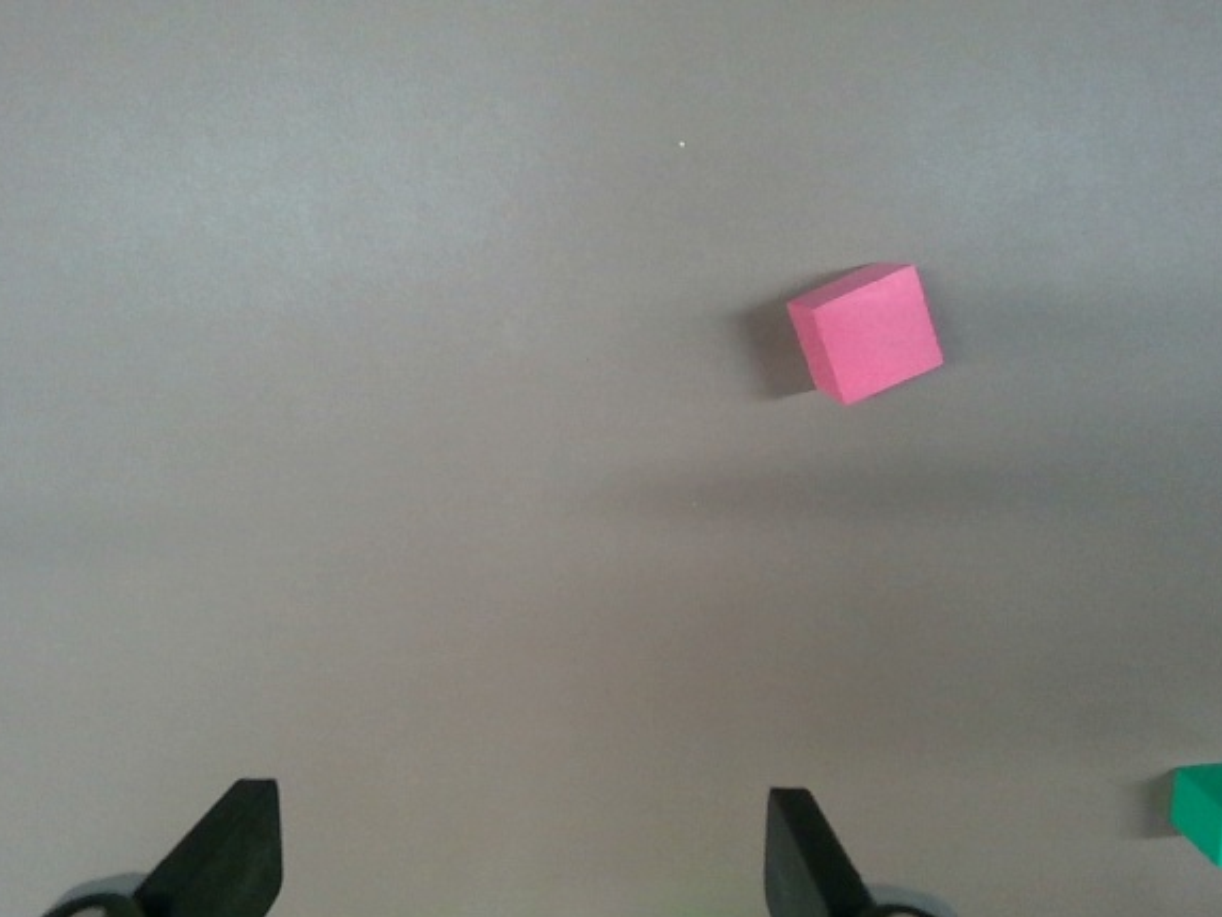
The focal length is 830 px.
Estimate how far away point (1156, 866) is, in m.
0.641
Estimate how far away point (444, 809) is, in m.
0.631
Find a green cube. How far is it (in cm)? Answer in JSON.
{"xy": [1212, 794], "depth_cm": 58.7}
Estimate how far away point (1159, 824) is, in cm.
62.9
